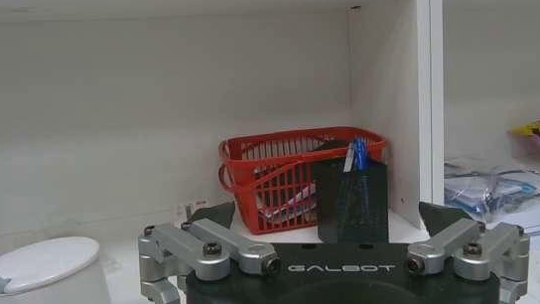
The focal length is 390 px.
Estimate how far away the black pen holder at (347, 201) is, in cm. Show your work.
True span ≈ 9.2 cm
Endpoints: (316, 202), (387, 200)
Span in the image = √((387 - 316)² + (202 - 200)²) = 71 px
Depth = focal length × true span / span in the image = 390 × 9.2 / 71 = 50.5 cm
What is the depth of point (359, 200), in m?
0.476
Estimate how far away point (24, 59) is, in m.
0.583
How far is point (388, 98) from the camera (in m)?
0.594
